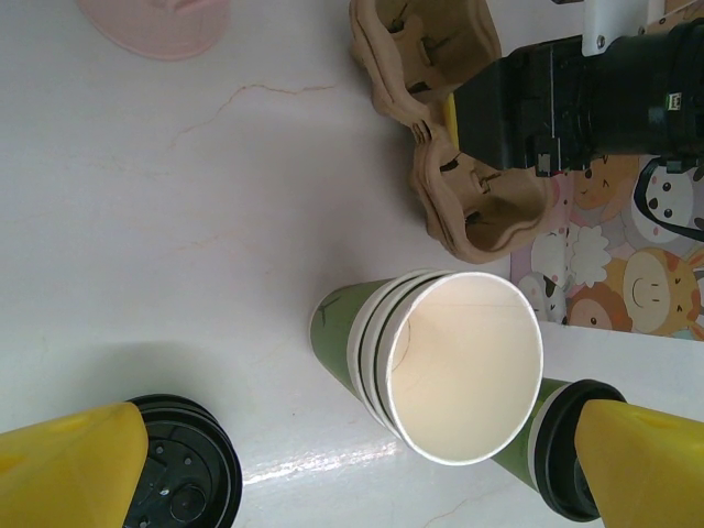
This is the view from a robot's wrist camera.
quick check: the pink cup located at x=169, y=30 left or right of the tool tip left
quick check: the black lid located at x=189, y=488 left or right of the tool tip left
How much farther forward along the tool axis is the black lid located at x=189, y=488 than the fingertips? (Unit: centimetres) 9.6 cm
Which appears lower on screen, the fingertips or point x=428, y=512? point x=428, y=512
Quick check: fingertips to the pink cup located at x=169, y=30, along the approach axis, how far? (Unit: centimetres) 23.3 cm
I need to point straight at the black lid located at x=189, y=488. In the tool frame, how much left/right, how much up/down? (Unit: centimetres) left: 9.6 cm / down: 15.1 cm
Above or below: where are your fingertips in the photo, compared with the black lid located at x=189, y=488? above
